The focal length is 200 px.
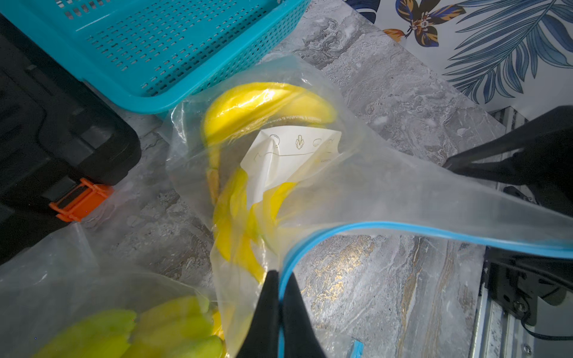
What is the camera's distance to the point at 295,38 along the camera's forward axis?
0.37 m

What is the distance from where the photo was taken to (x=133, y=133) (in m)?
0.21

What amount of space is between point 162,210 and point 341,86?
1.080 feet

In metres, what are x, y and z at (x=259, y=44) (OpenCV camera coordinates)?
(-0.030, -0.156, 0.269)

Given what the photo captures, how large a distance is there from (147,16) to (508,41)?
658 millimetres

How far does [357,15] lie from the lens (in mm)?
434

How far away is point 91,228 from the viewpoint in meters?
0.21

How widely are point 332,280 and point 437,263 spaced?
170 mm

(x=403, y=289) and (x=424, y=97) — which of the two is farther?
(x=424, y=97)

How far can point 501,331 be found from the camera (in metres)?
0.28

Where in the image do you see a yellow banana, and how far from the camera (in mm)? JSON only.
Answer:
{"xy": [263, 102], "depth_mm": 225}

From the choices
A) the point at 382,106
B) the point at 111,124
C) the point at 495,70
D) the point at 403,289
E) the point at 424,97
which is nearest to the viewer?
the point at 111,124

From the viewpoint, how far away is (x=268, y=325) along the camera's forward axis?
0.06 meters

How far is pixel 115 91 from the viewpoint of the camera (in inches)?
6.17

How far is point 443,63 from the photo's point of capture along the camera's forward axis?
0.48 m

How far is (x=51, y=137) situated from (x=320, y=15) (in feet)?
1.47

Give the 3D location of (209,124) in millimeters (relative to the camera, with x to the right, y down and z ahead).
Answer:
(-76, -43, 209)

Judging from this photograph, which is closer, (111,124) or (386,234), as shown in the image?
(111,124)
